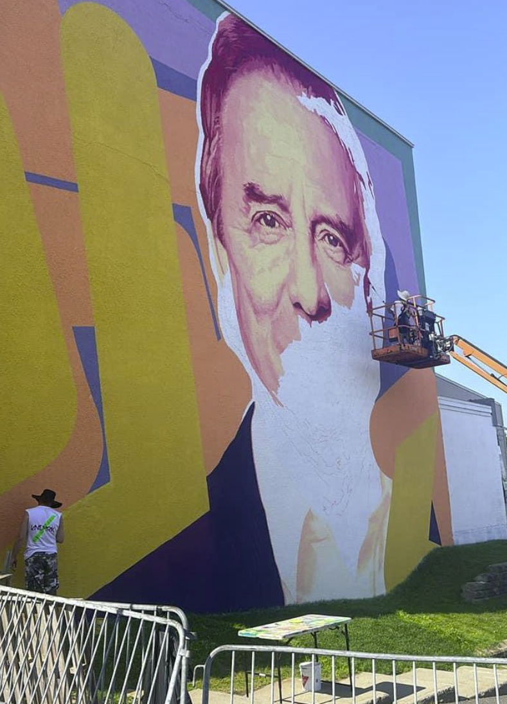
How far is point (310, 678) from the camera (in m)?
6.395
